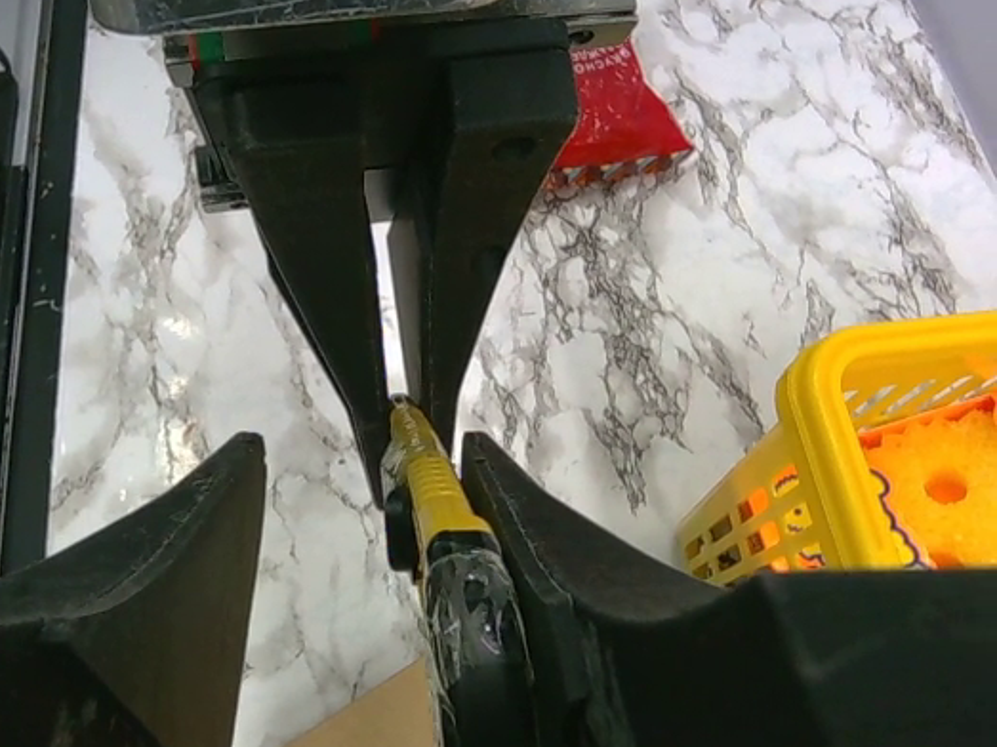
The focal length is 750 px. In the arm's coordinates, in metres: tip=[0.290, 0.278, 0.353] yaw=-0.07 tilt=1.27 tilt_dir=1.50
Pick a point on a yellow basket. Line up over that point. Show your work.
Yellow basket: at (910, 366)
Where the gripper would land: (372, 596)
Error right in the image: about 0.198 m
Error up in the image: about 0.059 m
Image right, in the arm's axes = (cos(yaw), sin(yaw)) = (cos(-0.07), sin(-0.07)) = (0.998, -0.070)
Image up, in the arm's axes = (-sin(yaw), cos(yaw)) = (0.070, 0.998)
Move = error right * image right + error up * image up = 0.198 * (0.998, -0.070) + 0.059 * (0.070, 0.998) = (0.202, 0.045) m
Goal = tip + move = (0.290, 0.278) + (0.202, 0.045) = (0.492, 0.323) m
Length of the move = sqrt(0.202^2 + 0.045^2) = 0.207 m
Lined up before the move (within 0.02 m)? 0.207 >= 0.02, so no
